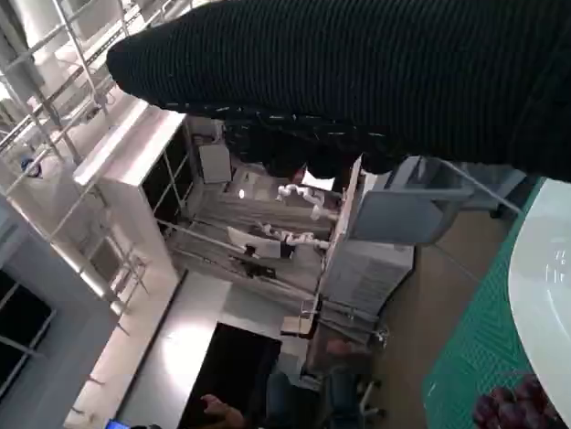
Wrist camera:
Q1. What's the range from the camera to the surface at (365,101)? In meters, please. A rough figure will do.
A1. 0.06 m

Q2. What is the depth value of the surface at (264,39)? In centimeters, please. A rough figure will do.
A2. 7 cm

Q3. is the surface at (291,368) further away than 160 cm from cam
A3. Yes

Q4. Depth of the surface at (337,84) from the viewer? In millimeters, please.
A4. 65 mm

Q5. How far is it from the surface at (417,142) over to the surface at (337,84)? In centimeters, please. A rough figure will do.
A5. 2 cm

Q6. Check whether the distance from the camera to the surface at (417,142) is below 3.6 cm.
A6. No

